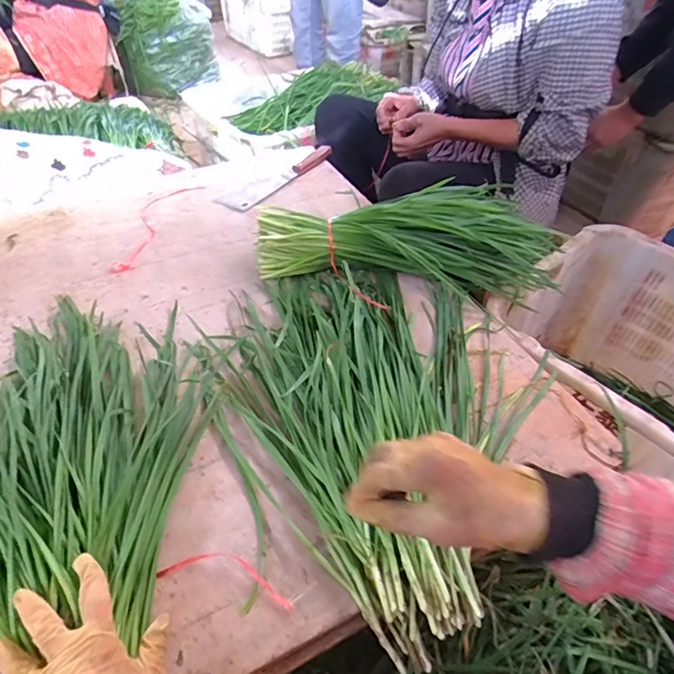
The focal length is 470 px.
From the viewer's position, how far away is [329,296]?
71.0 centimetres

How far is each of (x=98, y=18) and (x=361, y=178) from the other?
1.428m

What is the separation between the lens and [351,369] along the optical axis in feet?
1.905

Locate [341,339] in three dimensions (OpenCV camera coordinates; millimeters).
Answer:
(7, 3, 622)

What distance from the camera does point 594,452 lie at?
54.4cm

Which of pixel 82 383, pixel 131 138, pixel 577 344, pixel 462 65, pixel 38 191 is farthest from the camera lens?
pixel 131 138

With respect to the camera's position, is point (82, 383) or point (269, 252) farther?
point (269, 252)

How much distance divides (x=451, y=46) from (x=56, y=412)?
106.5 cm

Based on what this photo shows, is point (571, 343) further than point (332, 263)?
Yes

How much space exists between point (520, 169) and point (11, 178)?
128.5cm

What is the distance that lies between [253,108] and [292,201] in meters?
0.740

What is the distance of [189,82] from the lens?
91.22 inches

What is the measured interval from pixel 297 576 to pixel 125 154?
4.372 feet

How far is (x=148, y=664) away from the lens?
363 mm

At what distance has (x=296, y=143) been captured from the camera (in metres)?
1.258

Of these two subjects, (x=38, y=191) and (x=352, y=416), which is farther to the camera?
(x=38, y=191)

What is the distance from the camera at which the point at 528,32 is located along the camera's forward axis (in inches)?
34.45

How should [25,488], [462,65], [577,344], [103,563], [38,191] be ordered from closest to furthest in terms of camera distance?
[103,563] < [25,488] < [462,65] < [577,344] < [38,191]

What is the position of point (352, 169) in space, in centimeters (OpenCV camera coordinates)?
(4.0, -43.2, 120.7)

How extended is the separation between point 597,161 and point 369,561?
1373mm

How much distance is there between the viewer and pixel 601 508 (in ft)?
0.981

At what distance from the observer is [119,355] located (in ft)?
2.067

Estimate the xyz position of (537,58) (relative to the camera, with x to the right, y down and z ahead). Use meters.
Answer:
(0.377, -0.524, 0.878)
